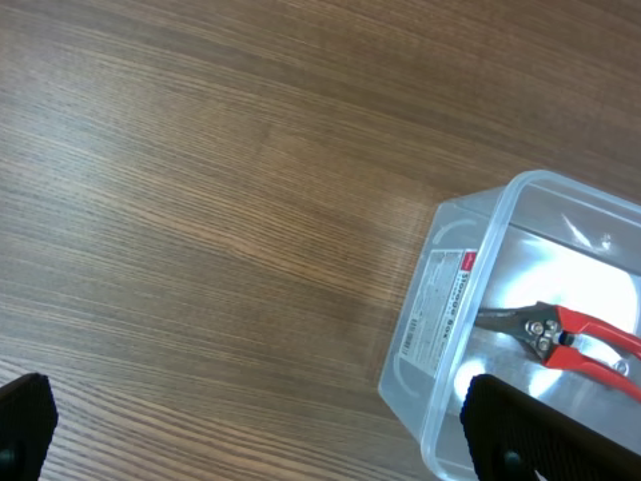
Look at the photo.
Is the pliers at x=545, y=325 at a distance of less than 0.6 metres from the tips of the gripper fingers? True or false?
true
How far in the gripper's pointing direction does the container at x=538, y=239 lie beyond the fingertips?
roughly 0.248 metres
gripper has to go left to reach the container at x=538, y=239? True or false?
false
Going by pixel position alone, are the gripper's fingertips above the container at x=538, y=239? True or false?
false
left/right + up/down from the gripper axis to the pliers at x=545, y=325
0.225 metres right, then 0.138 metres down
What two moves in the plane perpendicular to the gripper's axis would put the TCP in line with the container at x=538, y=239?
0.227 metres right, then 0.082 metres down
